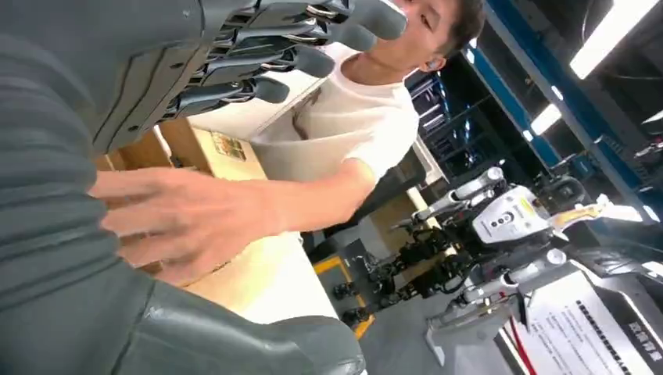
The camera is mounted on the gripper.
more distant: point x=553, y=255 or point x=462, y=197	point x=462, y=197
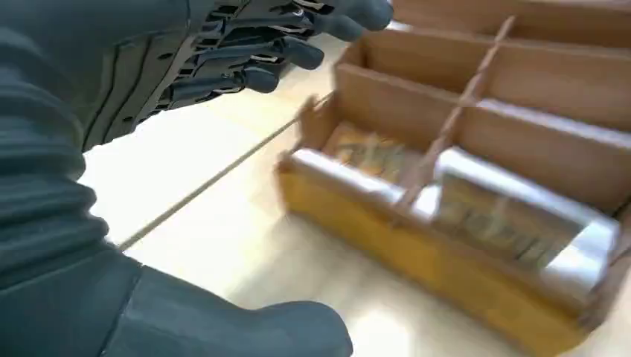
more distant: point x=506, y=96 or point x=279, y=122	point x=279, y=122
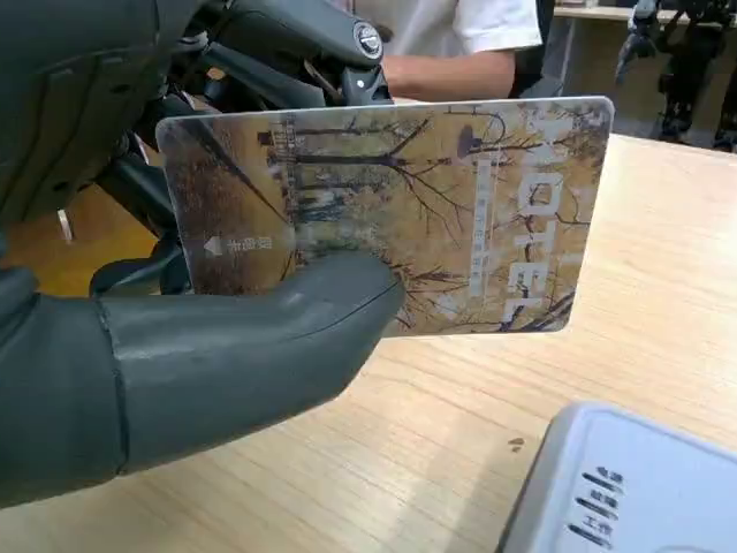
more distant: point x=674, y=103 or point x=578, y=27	point x=578, y=27
